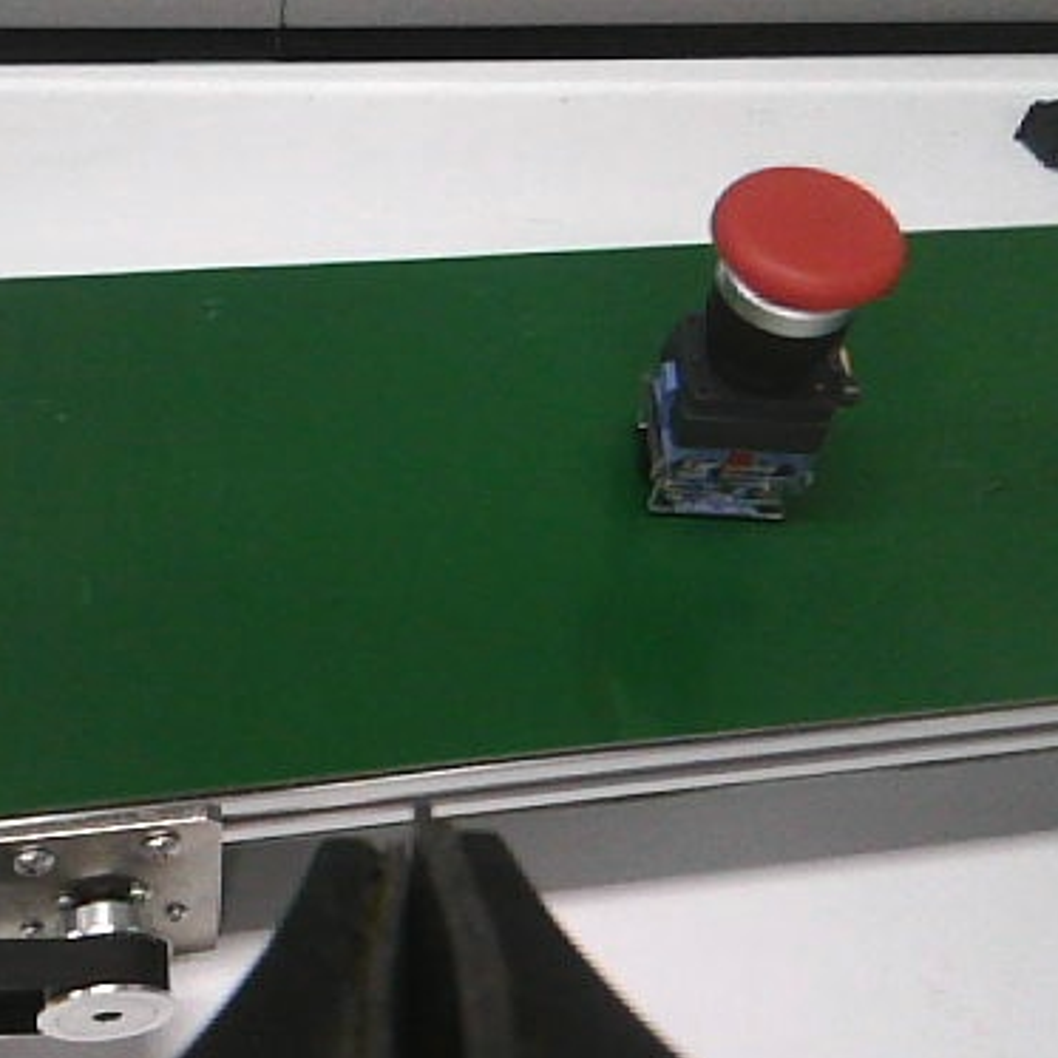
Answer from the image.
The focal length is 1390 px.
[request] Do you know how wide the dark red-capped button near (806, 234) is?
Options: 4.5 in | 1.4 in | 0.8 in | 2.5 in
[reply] 1.4 in
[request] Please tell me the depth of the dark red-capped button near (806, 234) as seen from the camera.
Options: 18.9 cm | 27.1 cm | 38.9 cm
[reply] 27.1 cm
